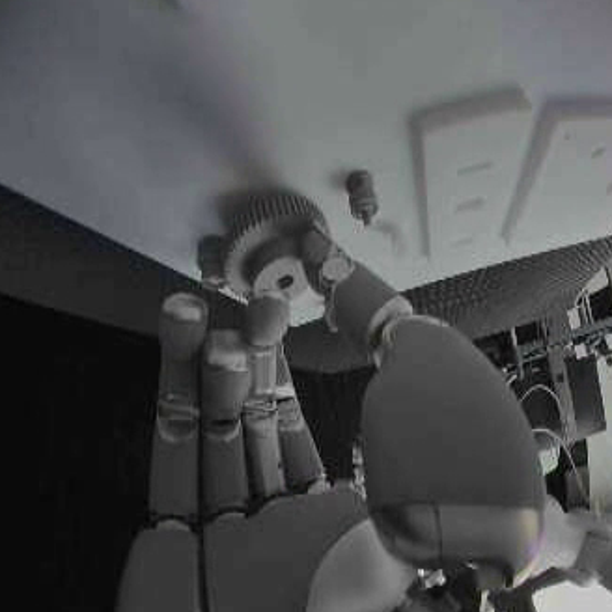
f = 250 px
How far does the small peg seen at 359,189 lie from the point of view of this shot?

111 mm

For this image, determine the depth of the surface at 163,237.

136 mm

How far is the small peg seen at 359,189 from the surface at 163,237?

112 mm

